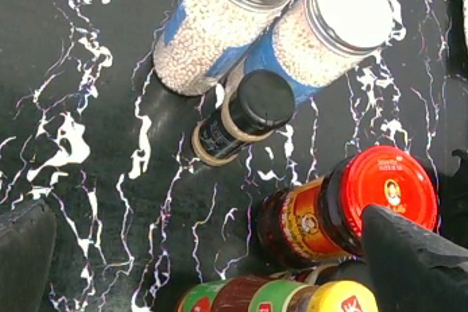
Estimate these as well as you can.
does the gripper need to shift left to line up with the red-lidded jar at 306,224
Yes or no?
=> no
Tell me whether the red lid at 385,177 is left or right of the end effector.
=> right
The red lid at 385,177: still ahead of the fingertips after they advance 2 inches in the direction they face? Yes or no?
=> yes
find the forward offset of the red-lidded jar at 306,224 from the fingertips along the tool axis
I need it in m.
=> 0.109 meters
